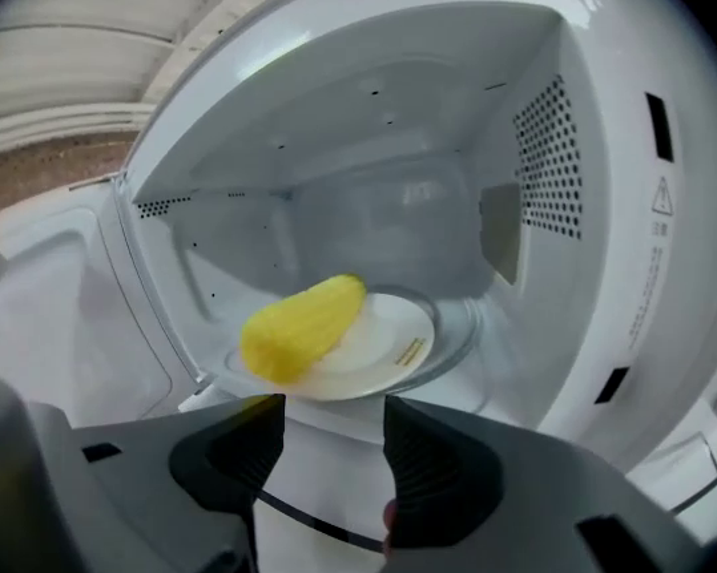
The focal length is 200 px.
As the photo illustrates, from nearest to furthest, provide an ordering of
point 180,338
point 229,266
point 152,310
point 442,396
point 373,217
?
1. point 442,396
2. point 152,310
3. point 180,338
4. point 229,266
5. point 373,217

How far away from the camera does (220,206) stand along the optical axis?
8.27 inches

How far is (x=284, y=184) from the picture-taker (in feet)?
0.992

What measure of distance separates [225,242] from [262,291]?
0.093 m

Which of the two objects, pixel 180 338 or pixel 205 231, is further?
pixel 205 231

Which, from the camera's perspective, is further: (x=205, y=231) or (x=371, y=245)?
(x=371, y=245)

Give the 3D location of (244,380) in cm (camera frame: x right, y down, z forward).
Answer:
(-10.3, 8.5, 15.3)

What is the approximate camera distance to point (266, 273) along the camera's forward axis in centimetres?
30.0

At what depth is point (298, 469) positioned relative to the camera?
0.111 m

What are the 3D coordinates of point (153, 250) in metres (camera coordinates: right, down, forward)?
(-0.186, -0.037, 0.131)

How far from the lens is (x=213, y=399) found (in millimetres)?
172

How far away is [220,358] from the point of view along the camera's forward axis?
0.605 ft

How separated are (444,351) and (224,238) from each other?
0.274 m

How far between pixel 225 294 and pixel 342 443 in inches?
8.52

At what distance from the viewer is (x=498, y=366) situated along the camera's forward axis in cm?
12.5

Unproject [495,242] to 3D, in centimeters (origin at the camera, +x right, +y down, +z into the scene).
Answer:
(12.6, -4.1, 16.8)

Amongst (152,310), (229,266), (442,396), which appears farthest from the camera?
(229,266)

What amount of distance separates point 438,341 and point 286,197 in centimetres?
32.4

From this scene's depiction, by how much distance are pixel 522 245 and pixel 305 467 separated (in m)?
0.221

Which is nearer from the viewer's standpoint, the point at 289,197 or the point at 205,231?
the point at 205,231

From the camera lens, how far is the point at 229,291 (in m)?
0.231

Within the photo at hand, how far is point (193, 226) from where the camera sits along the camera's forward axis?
176mm

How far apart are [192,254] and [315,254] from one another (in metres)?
0.207
